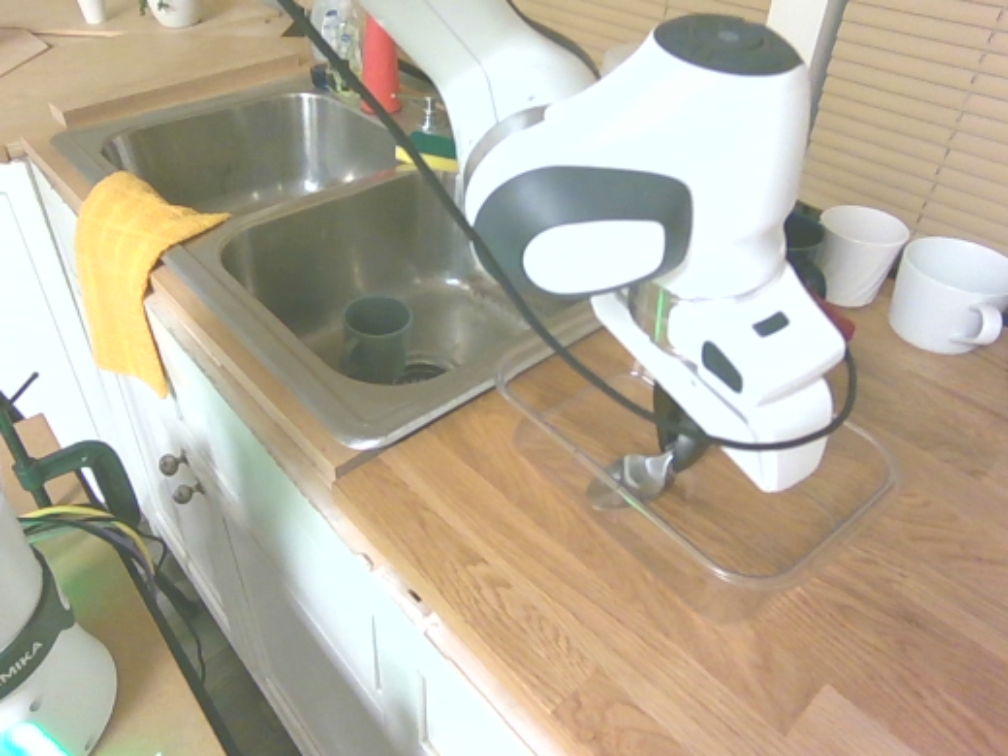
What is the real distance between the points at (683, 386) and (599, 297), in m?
0.097
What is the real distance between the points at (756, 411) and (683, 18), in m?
0.207
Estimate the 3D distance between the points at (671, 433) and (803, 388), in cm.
15.4
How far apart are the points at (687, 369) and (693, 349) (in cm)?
5.6
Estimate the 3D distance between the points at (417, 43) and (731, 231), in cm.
19.7
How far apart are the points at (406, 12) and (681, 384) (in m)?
0.285
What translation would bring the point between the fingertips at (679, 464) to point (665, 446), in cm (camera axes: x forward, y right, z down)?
-1.5, -1.5, -1.6
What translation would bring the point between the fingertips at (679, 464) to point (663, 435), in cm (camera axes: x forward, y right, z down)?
-2.0, -1.8, -2.5
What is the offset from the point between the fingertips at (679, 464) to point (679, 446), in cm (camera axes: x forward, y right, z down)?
-3.6, -1.2, -2.0
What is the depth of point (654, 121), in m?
0.349
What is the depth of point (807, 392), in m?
0.416
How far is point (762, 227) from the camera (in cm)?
38.4
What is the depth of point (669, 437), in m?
0.559
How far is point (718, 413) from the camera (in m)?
0.466
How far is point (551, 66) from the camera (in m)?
0.419
